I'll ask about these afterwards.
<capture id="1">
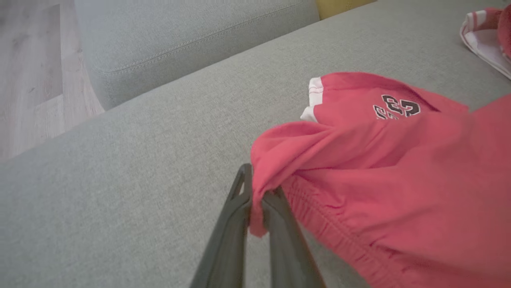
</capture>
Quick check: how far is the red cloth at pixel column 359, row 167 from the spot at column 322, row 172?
The distance is about 1.1 in.
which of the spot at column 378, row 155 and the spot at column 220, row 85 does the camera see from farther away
That would be the spot at column 220, row 85.
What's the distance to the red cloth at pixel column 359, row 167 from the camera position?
4.8 in or so.
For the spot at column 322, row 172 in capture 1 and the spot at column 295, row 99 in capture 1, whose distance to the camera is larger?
The spot at column 295, row 99 in capture 1 lies farther out.
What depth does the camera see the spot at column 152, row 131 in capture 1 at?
8.4 in from the camera.
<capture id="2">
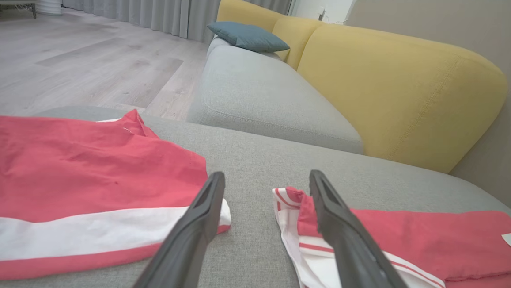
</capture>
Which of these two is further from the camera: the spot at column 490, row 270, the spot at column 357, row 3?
The spot at column 357, row 3, I'd say.
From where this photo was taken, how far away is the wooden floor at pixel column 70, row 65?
Approximately 55.1 in.
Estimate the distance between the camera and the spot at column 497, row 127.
24.3 in from the camera.
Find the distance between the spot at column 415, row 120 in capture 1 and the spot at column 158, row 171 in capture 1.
Roughly 8.5 in in a straight line.
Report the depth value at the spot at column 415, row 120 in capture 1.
5.3 in, roughly.
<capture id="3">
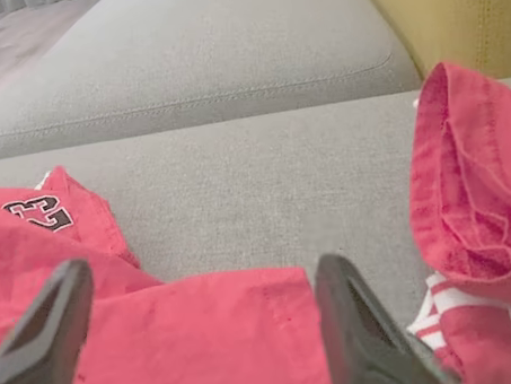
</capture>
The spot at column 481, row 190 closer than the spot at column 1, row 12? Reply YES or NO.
YES.
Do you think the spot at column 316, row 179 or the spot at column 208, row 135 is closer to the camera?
The spot at column 316, row 179 sits closer.
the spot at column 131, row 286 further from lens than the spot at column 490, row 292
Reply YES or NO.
YES.
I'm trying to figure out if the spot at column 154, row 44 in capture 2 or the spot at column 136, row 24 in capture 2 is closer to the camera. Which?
The spot at column 154, row 44 in capture 2.
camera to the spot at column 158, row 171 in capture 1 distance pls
Depth: 7.3 in.
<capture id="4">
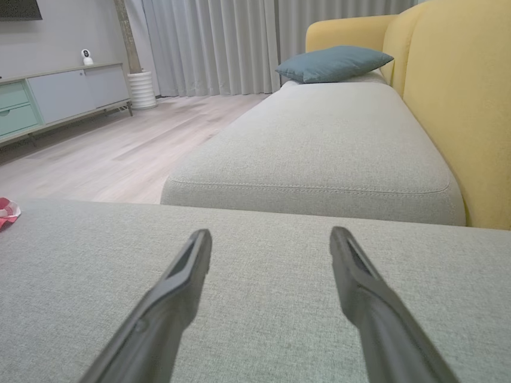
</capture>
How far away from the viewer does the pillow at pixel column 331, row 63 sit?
57.7 in, roughly.
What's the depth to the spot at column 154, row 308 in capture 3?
Its depth is about 8.4 in.
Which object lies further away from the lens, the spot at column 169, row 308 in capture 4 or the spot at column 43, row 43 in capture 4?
the spot at column 43, row 43 in capture 4
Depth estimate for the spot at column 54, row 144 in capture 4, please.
Looks like 91.0 in.
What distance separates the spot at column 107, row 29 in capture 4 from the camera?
Depth: 123.2 in.
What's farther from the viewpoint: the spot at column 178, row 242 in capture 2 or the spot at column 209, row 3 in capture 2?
Looks like the spot at column 209, row 3 in capture 2.
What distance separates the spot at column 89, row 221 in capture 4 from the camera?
The spot at column 89, row 221 in capture 4 sits about 14.6 in away.
